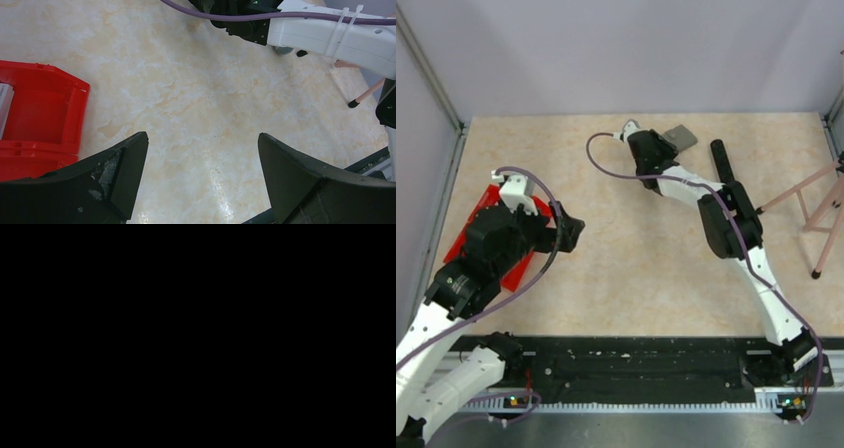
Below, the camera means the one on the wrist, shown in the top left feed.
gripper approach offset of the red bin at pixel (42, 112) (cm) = 13.3
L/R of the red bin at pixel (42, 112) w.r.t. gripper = left
